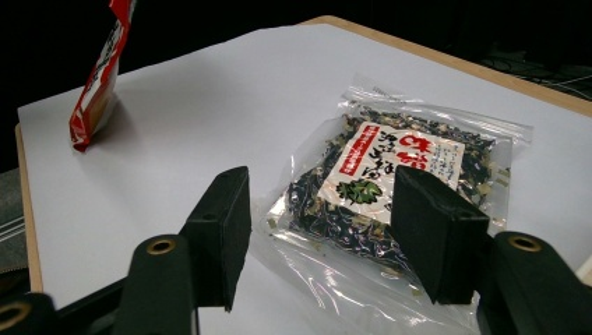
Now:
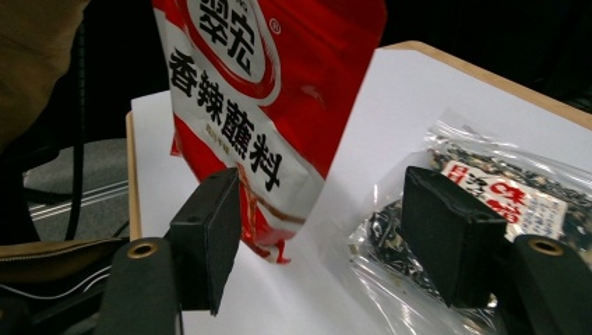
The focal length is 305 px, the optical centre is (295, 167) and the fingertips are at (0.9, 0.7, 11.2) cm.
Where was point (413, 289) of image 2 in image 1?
[334, 250]
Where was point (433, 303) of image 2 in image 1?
[353, 259]
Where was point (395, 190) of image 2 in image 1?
[312, 158]
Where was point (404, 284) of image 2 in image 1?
[324, 247]
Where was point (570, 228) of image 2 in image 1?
[468, 166]
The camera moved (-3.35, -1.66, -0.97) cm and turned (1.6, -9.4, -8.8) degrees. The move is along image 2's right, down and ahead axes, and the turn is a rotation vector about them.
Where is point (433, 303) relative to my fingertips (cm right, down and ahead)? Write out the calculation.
Match in image 1: (353, 259)
Lens distortion: small
Corrected for the turn = (353, 259) rotated by (-1.6, 9.4, 8.8) degrees = (391, 285)
Parallax in x = 391 - 433 = -42 px
Pixels from centre = 391 - 295 = 96 px
Depth = (focal length * move right - pixels from centre * move ahead) / parallax = (305 * (-3.35) - 96 * (-0.97)) / (-42) = (-1021.75 - (-93.12)) / (-42) = -928.63 / (-42) = 22.1 cm
Right of the camera ≈ 10.1 cm
Down from the camera ≈ 10.0 cm
From the fingertips = (right, down, depth) - fingertips = (10.1, 10.0, 22.1) - (0.9, 0.7, 11.2) = (9.2, 9.3, 10.9) cm
Between the fingers? no
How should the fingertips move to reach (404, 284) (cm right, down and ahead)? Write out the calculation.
Match in image 1: (324, 247)
Lens distortion: small
Corrected for the turn = (324, 247) rotated by (-1.6, 9.4, 8.8) degrees = (362, 266)
Parallax in x = 362 - 404 = -42 px
Pixels from centre = 362 - 295 = 67 px
Depth = (focal length * move right - pixels from centre * move ahead) / parallax = (305 * (-3.35) - 67 * (-0.97)) / (-42) = (-1021.75 - (-64.99)) / (-42) = -956.76 / (-42) = 22.8 cm
Right of the camera = (x - centre x) * depth / focal length = (404 - 295) * 22.8 / 305 = 8.1 cm
Down from the camera = (y - centre y) * depth / focal length = (284 - 167) * 22.8 / 305 = 8.7 cm
From the fingertips = (right, down, depth) - fingertips = (8.1, 8.7, 22.8) - (0.9, 0.7, 11.2) = (7.2, 8.0, 11.6) cm
Between the fingers? no
